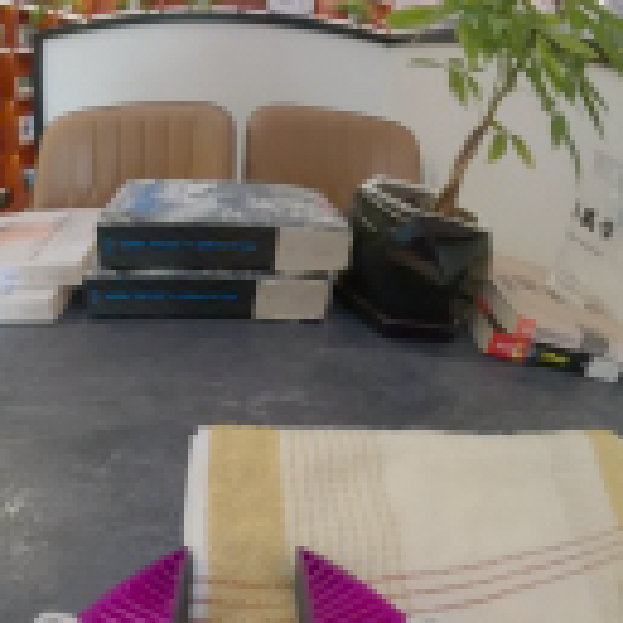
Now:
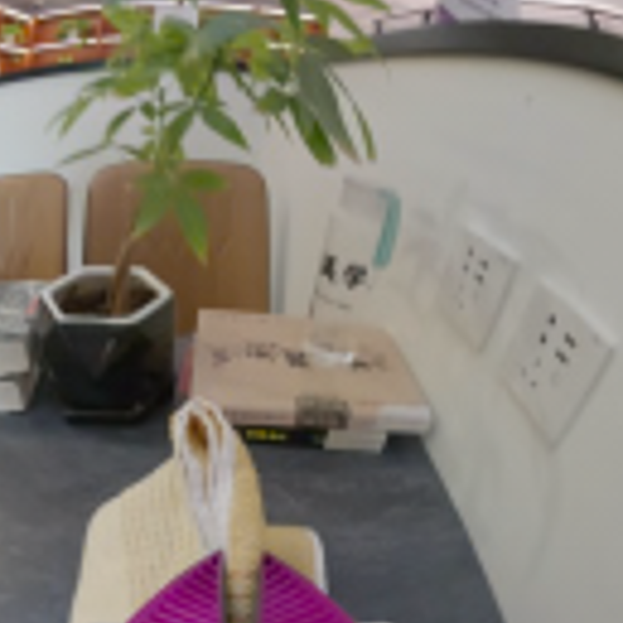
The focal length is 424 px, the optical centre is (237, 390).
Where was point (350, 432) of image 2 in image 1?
[603, 361]
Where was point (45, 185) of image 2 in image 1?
[207, 115]
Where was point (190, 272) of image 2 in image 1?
hidden
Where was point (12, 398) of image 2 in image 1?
[313, 302]
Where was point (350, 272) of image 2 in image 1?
[604, 226]
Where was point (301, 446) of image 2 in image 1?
[572, 371]
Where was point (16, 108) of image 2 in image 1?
[126, 52]
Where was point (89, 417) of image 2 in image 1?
[408, 329]
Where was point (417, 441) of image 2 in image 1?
out of view
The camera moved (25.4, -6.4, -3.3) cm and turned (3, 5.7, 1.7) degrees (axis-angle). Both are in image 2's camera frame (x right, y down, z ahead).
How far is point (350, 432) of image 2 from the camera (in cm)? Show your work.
Same point in image 1: (603, 361)
Lens distortion: too large to triangulate
Estimated depth ≈ 39.3 cm
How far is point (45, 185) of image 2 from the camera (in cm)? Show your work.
Same point in image 1: (207, 115)
Lens distortion: too large to triangulate
Estimated depth ≈ 72.5 cm
